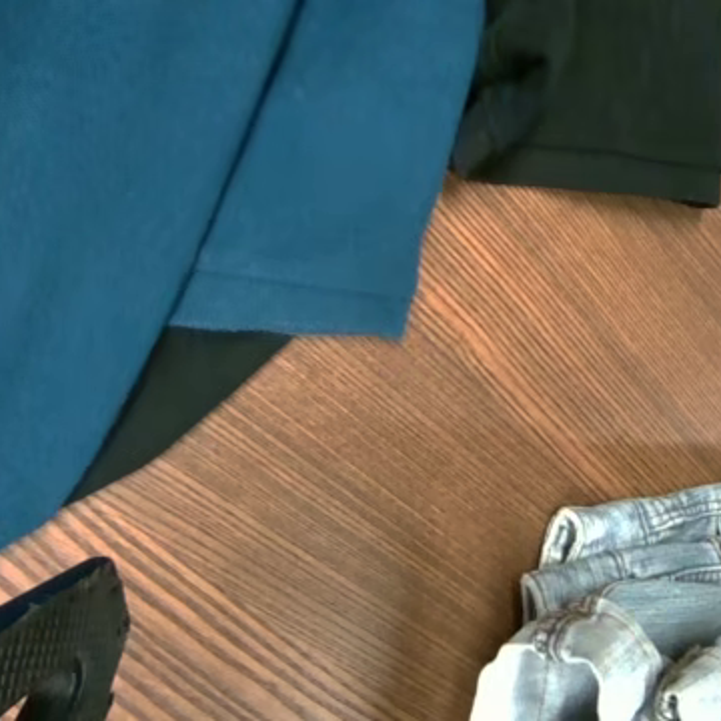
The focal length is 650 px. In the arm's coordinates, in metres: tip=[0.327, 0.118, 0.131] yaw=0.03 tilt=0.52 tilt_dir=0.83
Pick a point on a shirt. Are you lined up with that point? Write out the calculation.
Shirt: at (45, 181)
Going straight down, the gripper lands at: (287, 420)
Error right in the image ≈ -0.067 m
Error up in the image ≈ 0.074 m
Image right, in the arm's axes = (cos(yaw), sin(yaw)) = (cos(0.03), sin(0.03)) = (1.000, 0.030)
Image up, in the arm's axes = (-sin(yaw), cos(yaw)) = (-0.030, 1.000)
Move = error right * image right + error up * image up = -0.067 * (1.000, 0.030) + 0.074 * (-0.030, 1.000) = (-0.069, 0.072) m
Target = tip + move = (0.327, 0.118) + (-0.069, 0.072) = (0.258, 0.190) m
Distance to move = sqrt((-0.069)^2 + 0.072^2) = 0.100 m
Lined up (within 0.02 m)? 0.100 >= 0.02, so no
